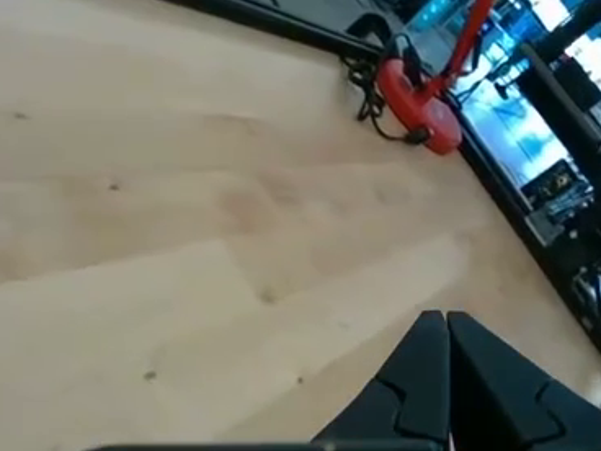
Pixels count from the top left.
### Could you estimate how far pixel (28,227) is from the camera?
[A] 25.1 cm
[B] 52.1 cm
A

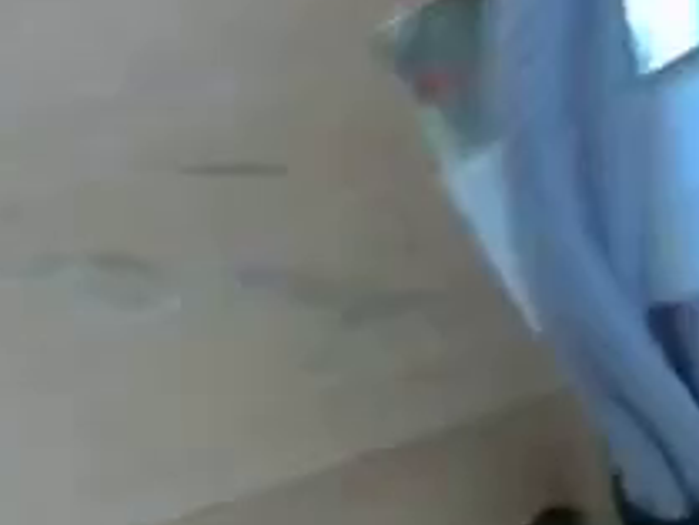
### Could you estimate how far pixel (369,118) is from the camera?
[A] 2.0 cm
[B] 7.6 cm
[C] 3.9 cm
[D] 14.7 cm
B

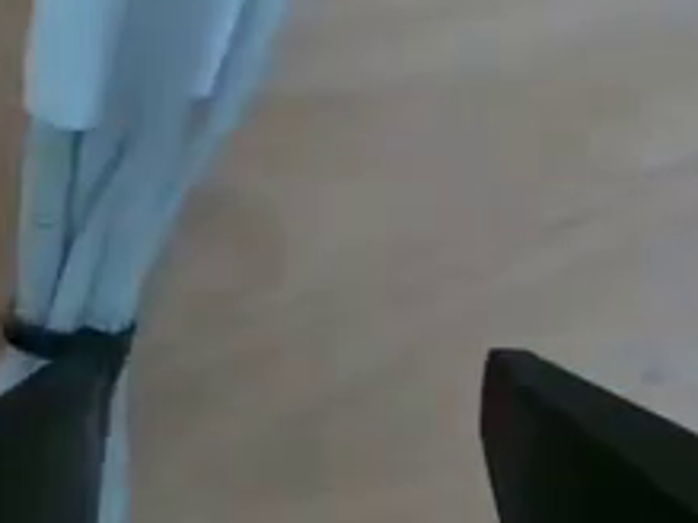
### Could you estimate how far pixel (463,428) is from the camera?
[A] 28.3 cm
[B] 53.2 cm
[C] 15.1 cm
C

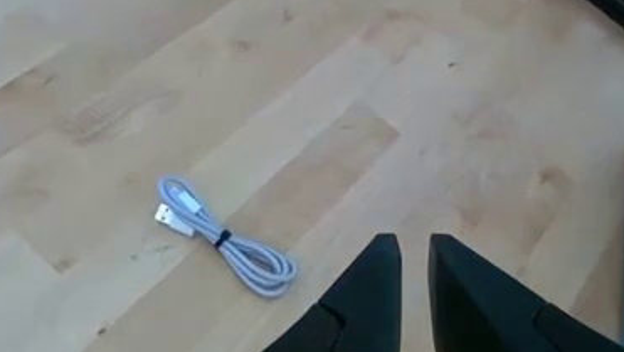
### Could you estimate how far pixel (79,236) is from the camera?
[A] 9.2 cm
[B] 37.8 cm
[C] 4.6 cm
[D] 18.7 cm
B

